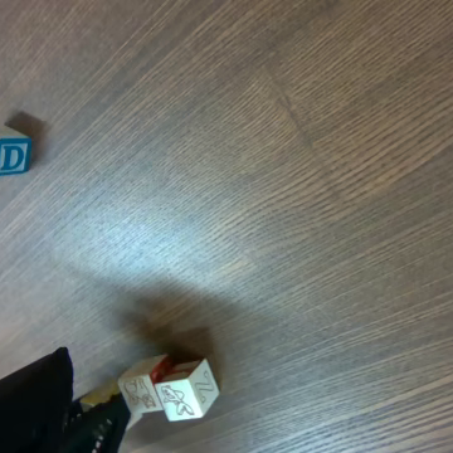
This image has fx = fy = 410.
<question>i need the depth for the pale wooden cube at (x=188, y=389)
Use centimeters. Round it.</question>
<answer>28</answer>
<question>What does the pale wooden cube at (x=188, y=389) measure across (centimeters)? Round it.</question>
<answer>4</answer>
